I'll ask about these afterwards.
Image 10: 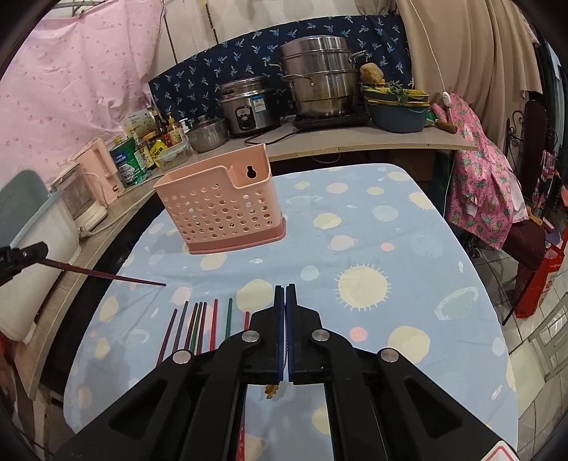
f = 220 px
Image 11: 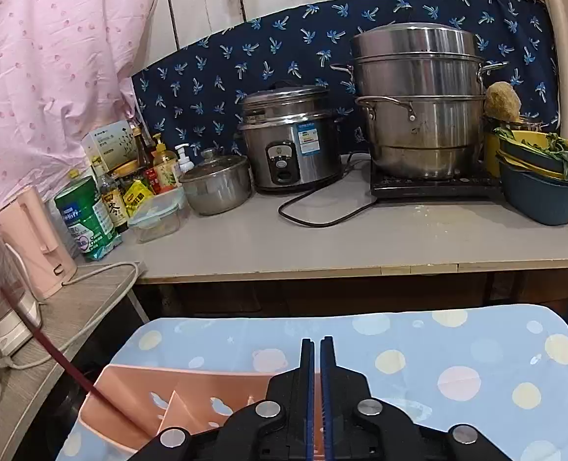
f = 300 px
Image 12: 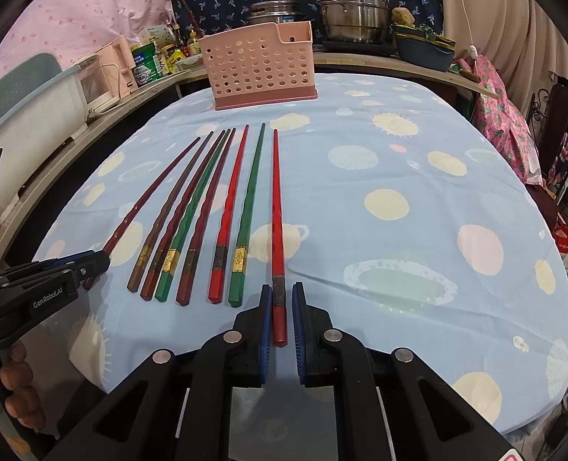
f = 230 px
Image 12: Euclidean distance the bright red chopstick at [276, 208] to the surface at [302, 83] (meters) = 0.276
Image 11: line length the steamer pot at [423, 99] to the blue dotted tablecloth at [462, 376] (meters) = 0.457
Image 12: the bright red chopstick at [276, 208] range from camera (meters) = 0.173
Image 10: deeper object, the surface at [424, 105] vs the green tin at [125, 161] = green tin at [125, 161]
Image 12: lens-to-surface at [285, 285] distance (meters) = 0.132
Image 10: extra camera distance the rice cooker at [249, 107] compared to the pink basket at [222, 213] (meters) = 0.441
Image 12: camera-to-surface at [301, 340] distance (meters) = 0.072
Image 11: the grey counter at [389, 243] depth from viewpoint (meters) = 0.466
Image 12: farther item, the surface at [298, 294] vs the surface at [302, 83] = surface at [302, 83]
